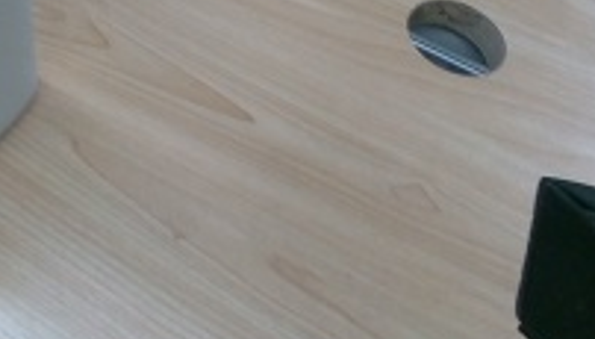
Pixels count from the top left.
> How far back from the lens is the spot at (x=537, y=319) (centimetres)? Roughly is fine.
Maybe 9 centimetres.
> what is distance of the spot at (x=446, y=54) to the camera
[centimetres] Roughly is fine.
Around 33 centimetres.
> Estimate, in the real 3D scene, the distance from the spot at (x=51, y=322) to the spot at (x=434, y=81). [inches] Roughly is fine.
It's about 8 inches.
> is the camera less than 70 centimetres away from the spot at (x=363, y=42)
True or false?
True
